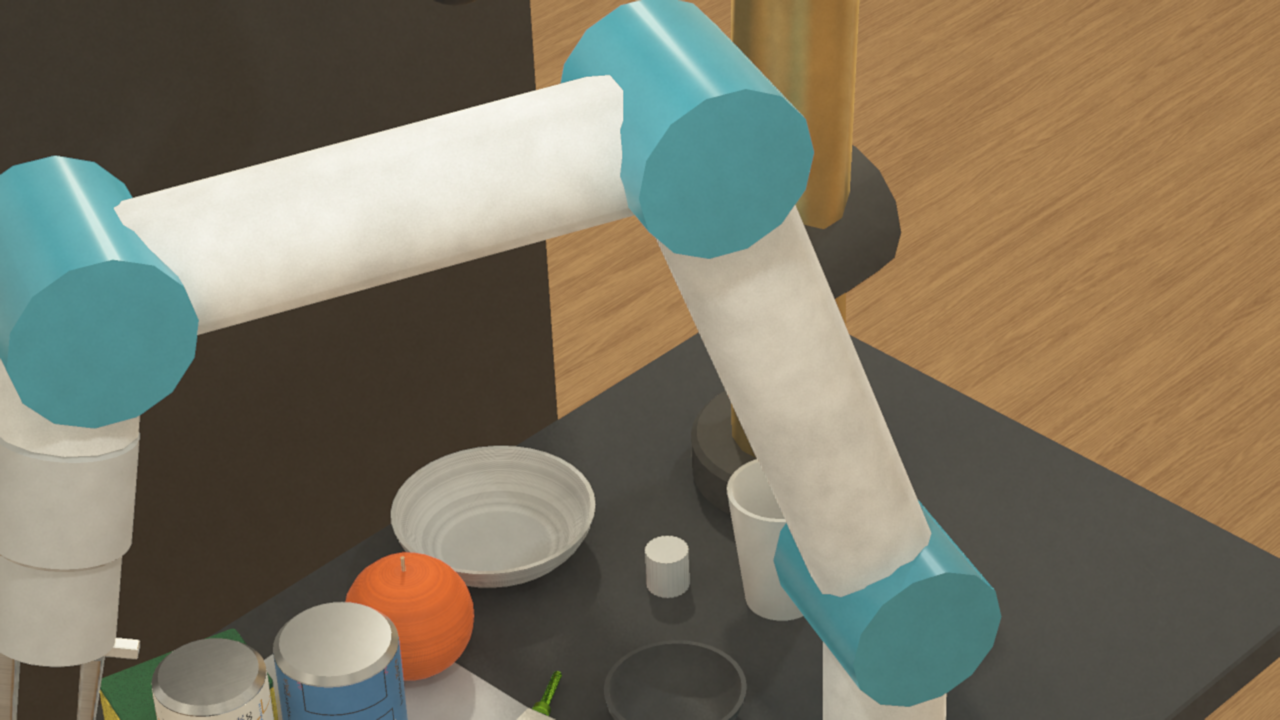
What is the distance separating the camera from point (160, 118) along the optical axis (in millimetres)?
2155

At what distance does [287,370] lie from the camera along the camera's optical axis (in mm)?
2351

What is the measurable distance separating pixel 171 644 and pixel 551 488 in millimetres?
427

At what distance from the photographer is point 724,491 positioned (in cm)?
208.5

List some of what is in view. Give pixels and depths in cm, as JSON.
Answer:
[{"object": "bowl", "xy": [495, 513], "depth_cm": 210.4}]

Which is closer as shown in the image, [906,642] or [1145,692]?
[906,642]

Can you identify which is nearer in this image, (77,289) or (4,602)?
(77,289)

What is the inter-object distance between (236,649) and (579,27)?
2306 mm

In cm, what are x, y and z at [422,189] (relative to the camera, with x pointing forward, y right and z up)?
(146.8, -10.2, 8.0)

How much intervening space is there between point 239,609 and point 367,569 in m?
0.486

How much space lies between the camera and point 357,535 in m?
2.487

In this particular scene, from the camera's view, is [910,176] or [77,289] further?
[910,176]

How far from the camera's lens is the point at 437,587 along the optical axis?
1940 millimetres

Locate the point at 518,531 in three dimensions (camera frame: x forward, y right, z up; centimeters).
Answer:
(208.7, -8.1, -11.4)

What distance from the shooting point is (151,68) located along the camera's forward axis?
2.131m

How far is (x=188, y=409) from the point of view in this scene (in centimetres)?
229.0

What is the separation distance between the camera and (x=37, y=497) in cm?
148.4

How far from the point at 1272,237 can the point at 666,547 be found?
1.737m
